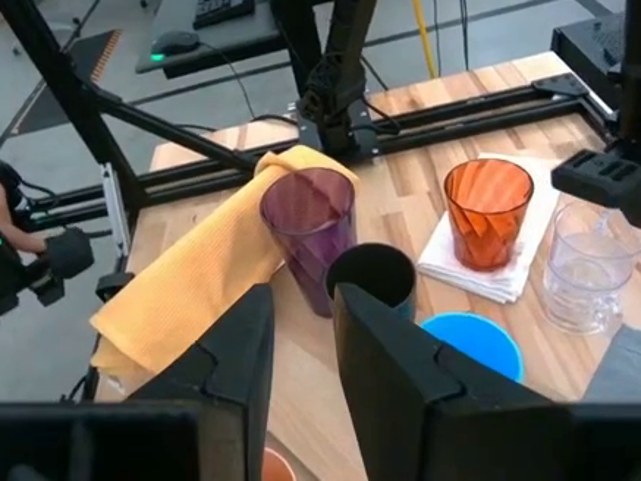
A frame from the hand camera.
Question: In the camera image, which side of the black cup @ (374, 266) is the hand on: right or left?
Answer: left

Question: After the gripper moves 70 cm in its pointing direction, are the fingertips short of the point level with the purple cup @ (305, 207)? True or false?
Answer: false

